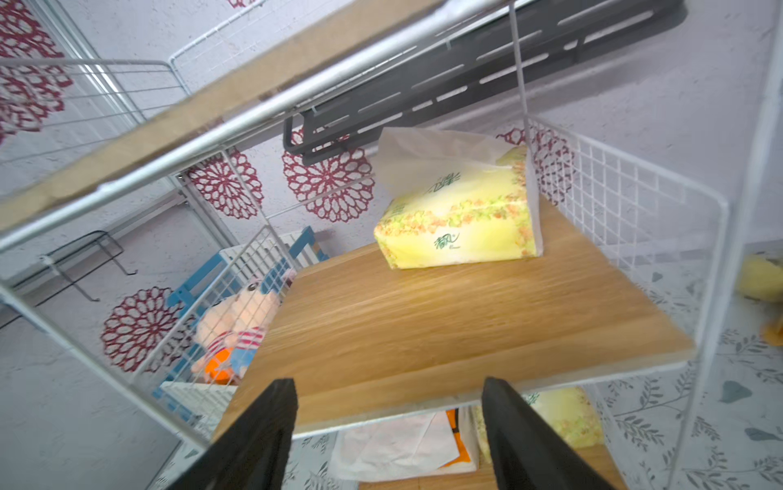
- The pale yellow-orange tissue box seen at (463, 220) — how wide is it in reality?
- ~11.3 centimetres.
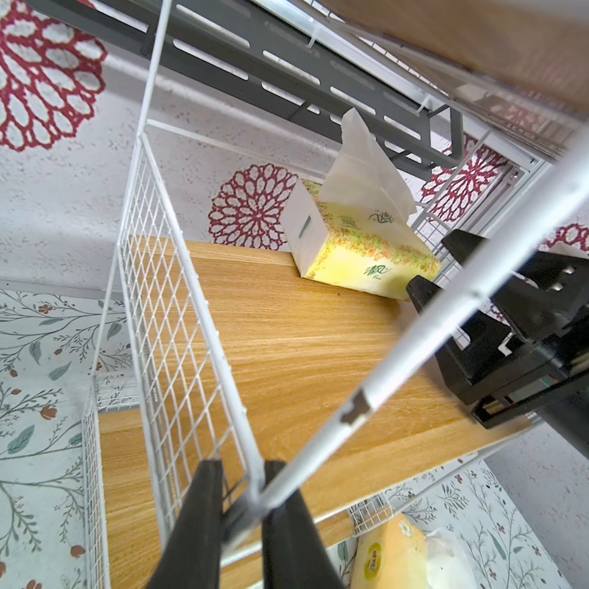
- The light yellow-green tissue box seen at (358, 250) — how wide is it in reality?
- ~6.6 centimetres.
